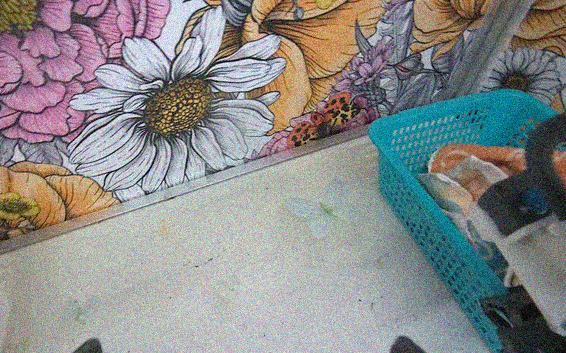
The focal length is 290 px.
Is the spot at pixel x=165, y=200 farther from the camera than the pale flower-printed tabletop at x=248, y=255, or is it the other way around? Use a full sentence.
Of the spot at pixel x=165, y=200 and the pale flower-printed tabletop at x=248, y=255, the camera is farther from the spot at pixel x=165, y=200.

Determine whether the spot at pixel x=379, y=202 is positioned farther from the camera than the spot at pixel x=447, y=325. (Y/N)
Y

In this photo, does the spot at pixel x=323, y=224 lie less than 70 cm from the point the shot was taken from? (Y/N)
Y

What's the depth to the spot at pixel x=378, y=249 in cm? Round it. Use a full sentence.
From where the picture was taken, the spot at pixel x=378, y=249 is about 42 cm away.

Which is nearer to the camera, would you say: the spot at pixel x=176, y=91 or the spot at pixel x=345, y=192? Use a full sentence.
Of the spot at pixel x=345, y=192 and the spot at pixel x=176, y=91, the one nearer the lens is the spot at pixel x=176, y=91.

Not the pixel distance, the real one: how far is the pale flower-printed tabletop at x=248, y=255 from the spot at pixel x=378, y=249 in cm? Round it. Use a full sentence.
The direct distance between the pale flower-printed tabletop at x=248, y=255 and the spot at pixel x=378, y=249 works out to 18 cm.

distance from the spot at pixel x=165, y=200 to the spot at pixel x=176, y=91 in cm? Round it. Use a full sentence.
A string stretched from the spot at pixel x=165, y=200 to the spot at pixel x=176, y=91 would measure 18 cm.

